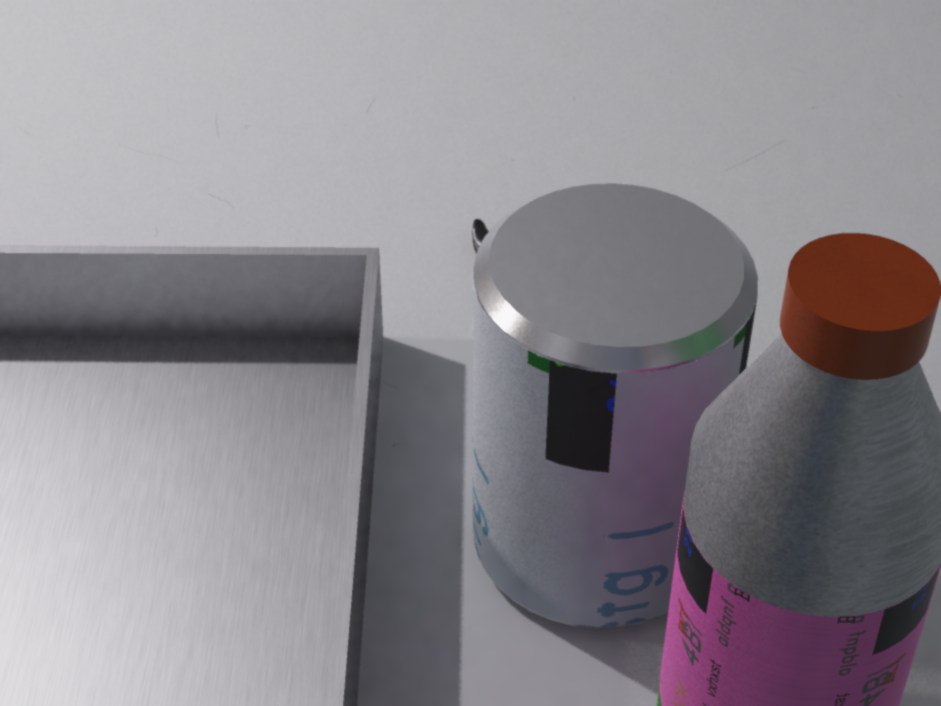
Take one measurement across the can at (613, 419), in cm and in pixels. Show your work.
True span ≈ 12.6 cm
Opposite edges: (612, 627), (616, 184)
Span in the image = √((616 − 612)² + (627 − 184)²) = 443 px
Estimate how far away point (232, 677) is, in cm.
46.2
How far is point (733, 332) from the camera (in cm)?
41.4
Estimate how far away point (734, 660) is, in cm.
37.4
